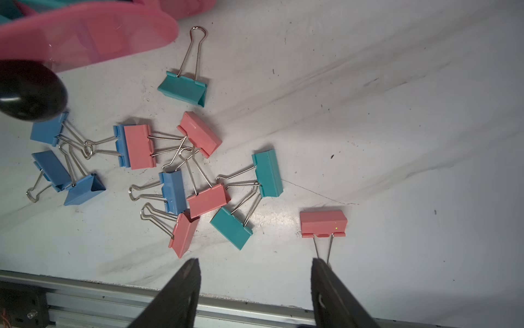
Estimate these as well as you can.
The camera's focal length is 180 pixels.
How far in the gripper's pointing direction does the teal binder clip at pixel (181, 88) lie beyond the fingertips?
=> Around 15.9cm forward.
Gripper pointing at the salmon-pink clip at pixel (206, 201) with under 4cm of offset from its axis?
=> no
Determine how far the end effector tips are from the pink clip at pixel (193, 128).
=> Distance is 16.3cm.
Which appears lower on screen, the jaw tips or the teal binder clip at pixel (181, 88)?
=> The jaw tips are lower in the image.
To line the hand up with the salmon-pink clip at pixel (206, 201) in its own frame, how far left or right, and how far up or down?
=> In the end effector's frame, pointing the fingers straight at the salmon-pink clip at pixel (206, 201) calls for a shift of 6.1cm to the left and 4.9cm down.
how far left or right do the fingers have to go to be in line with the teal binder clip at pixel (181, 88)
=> For the teal binder clip at pixel (181, 88): 8.6cm to the left.
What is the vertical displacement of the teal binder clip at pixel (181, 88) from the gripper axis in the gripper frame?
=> That's 6.7cm up, gripper frame.
